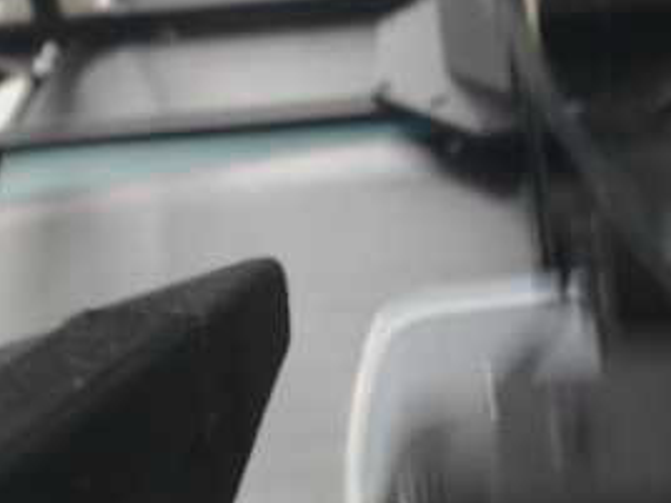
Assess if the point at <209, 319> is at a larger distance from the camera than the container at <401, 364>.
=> No
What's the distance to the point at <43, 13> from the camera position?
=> I'd estimate 100.1cm.
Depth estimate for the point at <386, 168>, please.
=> I'd say 80.0cm.
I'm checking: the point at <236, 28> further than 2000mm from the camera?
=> No
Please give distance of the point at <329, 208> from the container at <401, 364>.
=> approx 20.7cm
